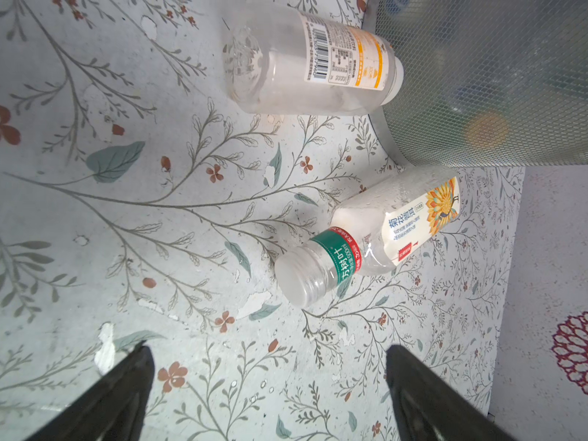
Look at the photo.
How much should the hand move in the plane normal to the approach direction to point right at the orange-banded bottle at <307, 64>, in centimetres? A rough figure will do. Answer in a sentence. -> Aligning the claw with the orange-banded bottle at <307, 64> in the gripper's frame takes 2 cm right and 10 cm up.
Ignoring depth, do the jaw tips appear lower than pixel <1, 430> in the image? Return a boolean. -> False.
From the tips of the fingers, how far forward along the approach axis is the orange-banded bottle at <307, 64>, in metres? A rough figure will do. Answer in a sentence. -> The forward distance from the fingertips along the gripper's axis to the orange-banded bottle at <307, 64> is 0.11 m.
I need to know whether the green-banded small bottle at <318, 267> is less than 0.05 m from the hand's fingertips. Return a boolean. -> false
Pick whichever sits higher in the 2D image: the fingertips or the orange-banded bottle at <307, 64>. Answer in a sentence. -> The orange-banded bottle at <307, 64> is higher in the 2D image.
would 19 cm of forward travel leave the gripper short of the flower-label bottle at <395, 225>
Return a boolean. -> false
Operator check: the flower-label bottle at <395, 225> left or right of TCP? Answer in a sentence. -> From the hand's current position, the flower-label bottle at <395, 225> is to the right.
